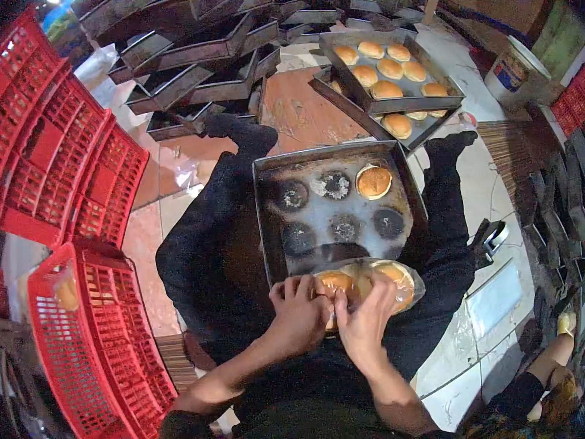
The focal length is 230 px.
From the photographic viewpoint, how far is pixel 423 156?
2.013 ft

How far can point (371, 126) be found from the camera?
609 millimetres

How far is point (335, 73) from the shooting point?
26.10 inches

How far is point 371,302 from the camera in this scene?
27.8 centimetres

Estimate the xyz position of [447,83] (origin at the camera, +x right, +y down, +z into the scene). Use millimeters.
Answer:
(579, -518, 592)

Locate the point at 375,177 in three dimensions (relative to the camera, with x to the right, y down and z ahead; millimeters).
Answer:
(208, -106, 544)

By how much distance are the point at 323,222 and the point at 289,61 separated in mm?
708

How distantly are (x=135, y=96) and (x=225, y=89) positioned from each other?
0.331 m

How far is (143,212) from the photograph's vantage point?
600mm

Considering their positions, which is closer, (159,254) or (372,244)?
(159,254)

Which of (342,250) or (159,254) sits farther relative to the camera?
(342,250)

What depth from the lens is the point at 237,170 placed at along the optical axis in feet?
1.739

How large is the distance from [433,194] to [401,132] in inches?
8.73

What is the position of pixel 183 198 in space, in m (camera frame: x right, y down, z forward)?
(-0.314, -0.062, 0.605)

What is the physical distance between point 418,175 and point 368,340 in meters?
0.512

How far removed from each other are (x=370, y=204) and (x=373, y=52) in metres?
0.624

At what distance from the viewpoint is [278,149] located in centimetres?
62.4

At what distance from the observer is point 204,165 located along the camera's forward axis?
619 millimetres

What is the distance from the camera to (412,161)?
613mm

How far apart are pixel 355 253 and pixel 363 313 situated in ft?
0.893
